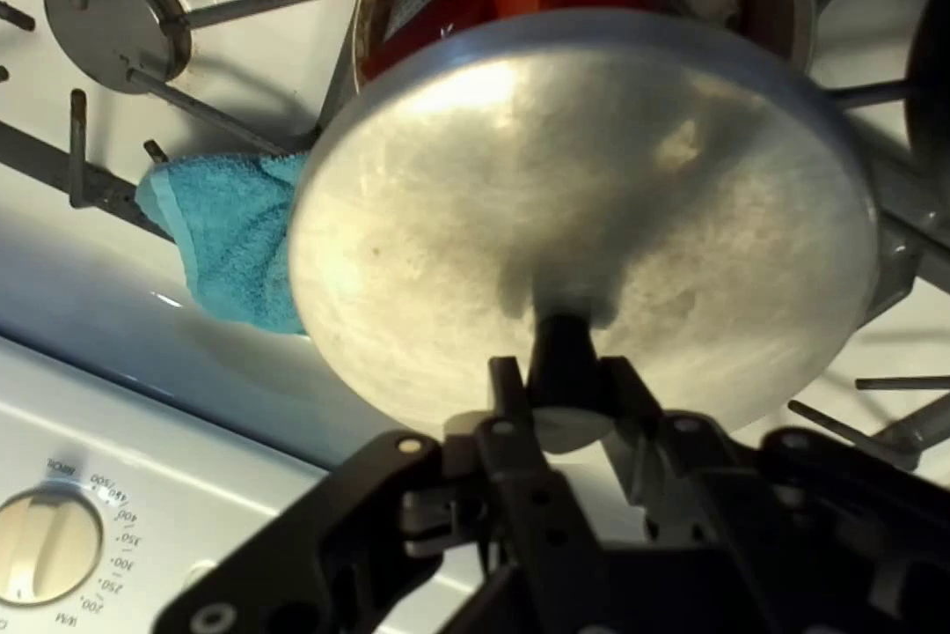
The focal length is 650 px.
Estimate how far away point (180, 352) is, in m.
0.427
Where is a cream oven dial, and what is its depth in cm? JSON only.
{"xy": [39, 545], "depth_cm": 30.3}
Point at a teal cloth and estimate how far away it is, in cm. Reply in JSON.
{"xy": [234, 239], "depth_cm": 35.4}
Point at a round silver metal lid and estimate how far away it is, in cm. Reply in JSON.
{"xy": [581, 203], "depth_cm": 14.4}
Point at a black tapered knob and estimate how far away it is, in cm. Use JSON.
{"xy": [563, 348], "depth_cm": 15.8}
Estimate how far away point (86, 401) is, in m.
0.341
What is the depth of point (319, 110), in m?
0.364
